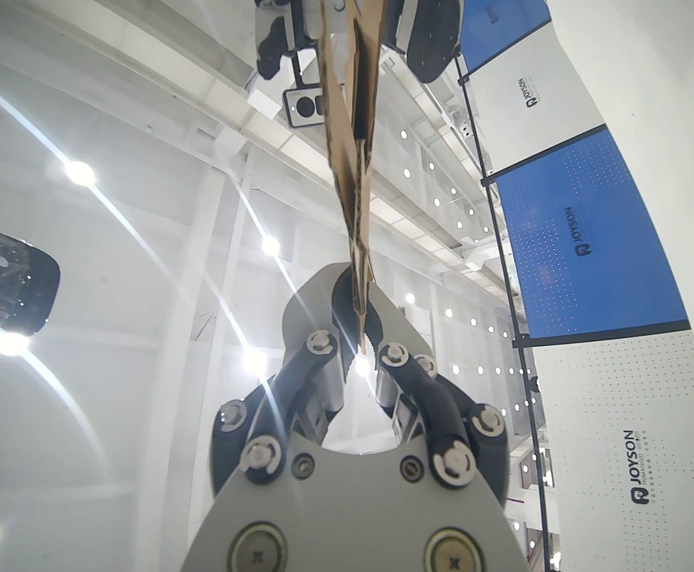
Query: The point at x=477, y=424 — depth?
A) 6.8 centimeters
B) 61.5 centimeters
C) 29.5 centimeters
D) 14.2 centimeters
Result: A
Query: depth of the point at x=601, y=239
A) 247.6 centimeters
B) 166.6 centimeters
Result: B
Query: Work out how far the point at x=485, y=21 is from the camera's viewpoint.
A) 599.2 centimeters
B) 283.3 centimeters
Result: B
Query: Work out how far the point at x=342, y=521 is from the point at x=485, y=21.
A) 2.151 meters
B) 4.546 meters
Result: B
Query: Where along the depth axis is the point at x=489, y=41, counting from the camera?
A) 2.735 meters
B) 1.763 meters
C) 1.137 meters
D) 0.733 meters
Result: A
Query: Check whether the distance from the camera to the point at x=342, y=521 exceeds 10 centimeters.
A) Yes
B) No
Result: B
